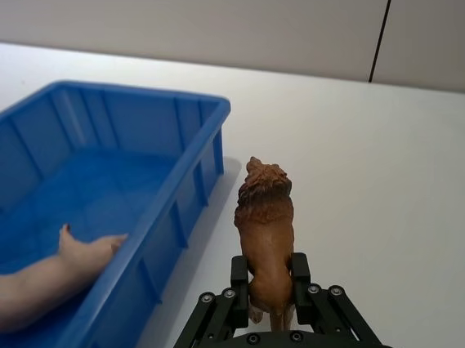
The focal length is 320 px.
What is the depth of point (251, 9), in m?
0.475
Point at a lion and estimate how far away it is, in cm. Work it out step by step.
Position in the image: (262, 207)
Opposite edges: (240, 245), (293, 243)
Size in the image = sqrt((293 - 240)^2 + (245 - 243)^2) = 53 px
Real size: about 2.7 cm
Depth = focal length * real size / size in the image = 320 * 2.7 / 53 = 16.3 cm
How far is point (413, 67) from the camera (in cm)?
47.3
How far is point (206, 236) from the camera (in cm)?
26.1
